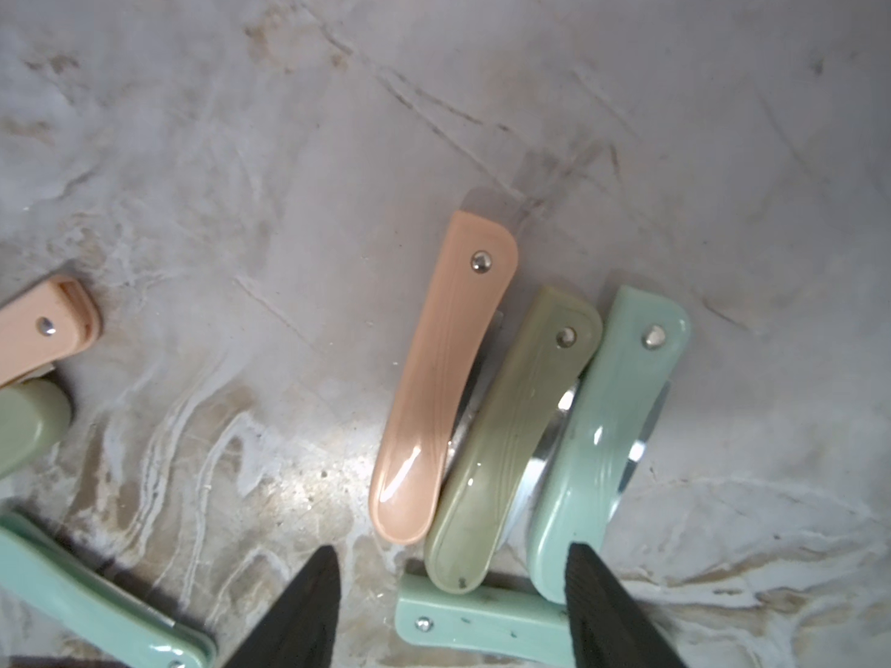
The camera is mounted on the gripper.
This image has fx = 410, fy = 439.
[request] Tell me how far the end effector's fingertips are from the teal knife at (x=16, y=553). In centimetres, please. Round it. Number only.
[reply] 17
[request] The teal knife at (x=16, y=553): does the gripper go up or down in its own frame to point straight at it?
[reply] down
